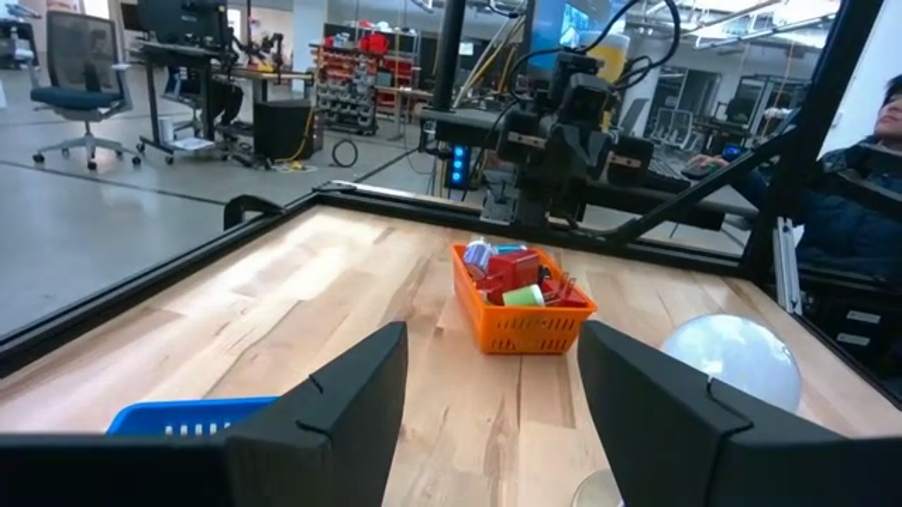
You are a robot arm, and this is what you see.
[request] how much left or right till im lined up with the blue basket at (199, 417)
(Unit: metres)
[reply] 0.147 metres left.
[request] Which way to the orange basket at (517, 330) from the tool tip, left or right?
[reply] Right.
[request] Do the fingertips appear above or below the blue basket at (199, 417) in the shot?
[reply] Above.
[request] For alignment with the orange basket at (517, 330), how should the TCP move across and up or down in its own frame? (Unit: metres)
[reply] 0.046 metres right, 0.150 metres down.
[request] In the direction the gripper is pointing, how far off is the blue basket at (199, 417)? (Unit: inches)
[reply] 4.0 inches.
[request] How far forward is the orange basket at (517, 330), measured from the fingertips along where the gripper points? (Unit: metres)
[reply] 0.274 metres.
